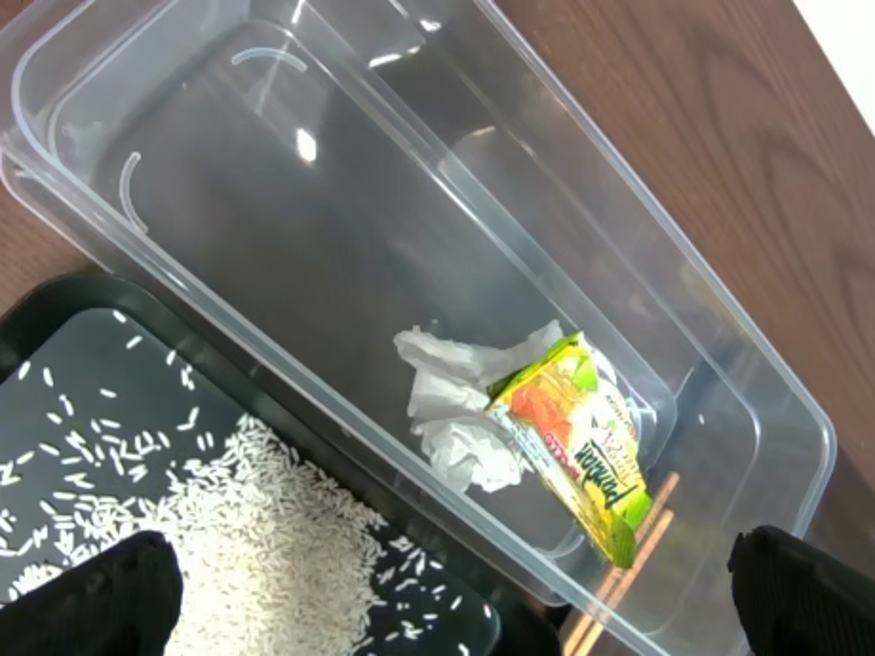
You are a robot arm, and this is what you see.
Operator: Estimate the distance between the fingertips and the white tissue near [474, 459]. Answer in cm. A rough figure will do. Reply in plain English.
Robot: The Euclidean distance from the gripper fingertips to the white tissue near [474, 459] is 17 centimeters.
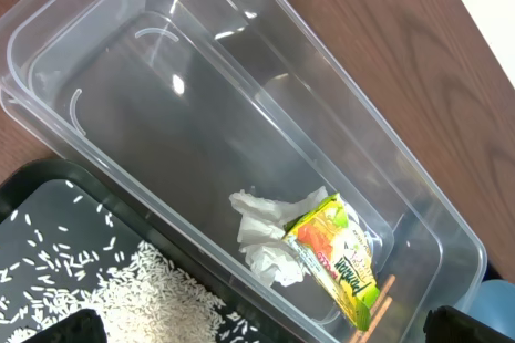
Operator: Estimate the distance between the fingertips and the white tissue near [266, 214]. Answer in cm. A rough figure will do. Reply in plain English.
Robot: The Euclidean distance from the gripper fingertips to the white tissue near [266, 214] is 18 centimeters.
